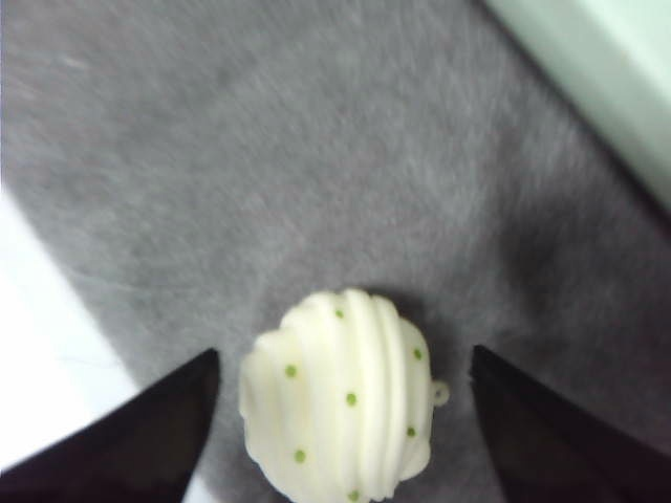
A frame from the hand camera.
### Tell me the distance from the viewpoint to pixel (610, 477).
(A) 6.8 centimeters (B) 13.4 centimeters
A

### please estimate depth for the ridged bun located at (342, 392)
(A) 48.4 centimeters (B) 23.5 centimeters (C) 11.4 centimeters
C

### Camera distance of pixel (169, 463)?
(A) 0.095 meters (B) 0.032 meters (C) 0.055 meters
A

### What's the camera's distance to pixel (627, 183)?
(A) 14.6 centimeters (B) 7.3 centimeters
A

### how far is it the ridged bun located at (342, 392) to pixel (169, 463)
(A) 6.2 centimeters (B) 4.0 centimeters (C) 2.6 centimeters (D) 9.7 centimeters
B

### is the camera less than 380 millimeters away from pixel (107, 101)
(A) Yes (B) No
A

